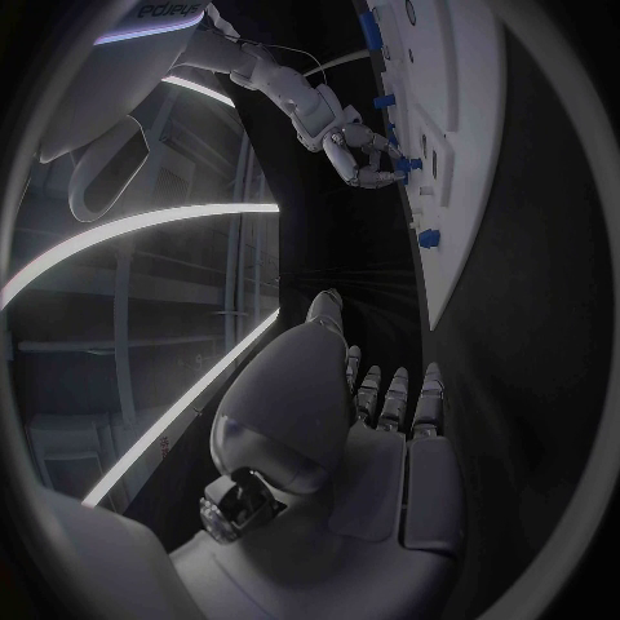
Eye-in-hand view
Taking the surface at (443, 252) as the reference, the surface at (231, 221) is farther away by 229.8cm.
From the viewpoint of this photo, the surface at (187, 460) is 62.7cm away.
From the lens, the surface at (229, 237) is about 243.4cm away.
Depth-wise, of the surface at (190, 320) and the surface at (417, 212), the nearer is the surface at (417, 212).
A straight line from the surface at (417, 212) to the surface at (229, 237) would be 275.4cm long.
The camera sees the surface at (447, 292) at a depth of 13.9cm.
